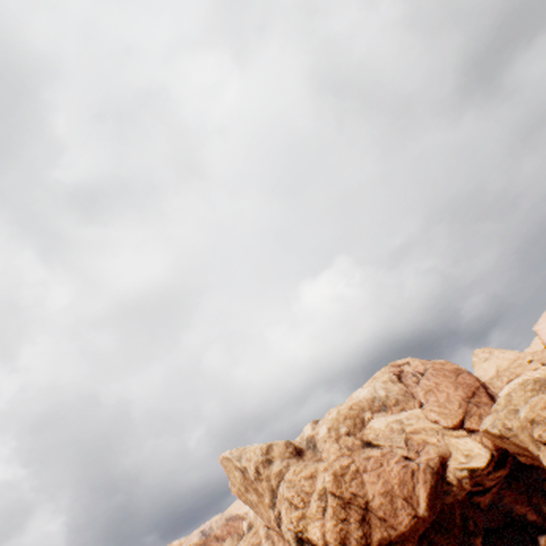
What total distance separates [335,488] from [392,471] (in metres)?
8.75

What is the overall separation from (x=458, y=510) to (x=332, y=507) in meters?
22.1

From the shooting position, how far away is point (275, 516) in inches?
3074

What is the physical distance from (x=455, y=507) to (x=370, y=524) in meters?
16.7

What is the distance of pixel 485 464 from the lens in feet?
254

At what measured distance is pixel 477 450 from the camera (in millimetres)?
78888

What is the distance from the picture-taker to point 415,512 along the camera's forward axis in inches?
2761

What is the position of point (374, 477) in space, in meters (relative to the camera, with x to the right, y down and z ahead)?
(14.49, 29.14, 72.41)

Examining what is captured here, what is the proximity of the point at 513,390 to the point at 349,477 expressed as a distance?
1012 inches

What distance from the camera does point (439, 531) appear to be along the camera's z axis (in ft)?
253

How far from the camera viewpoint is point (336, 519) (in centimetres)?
6971

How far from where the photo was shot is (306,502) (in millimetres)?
72841

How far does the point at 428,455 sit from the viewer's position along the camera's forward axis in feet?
252

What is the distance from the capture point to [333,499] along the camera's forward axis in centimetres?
7084

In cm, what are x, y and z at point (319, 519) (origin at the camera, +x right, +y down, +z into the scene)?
(654, 3462, 7078)

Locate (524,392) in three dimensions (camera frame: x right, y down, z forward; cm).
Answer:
(3379, 1608, 6946)
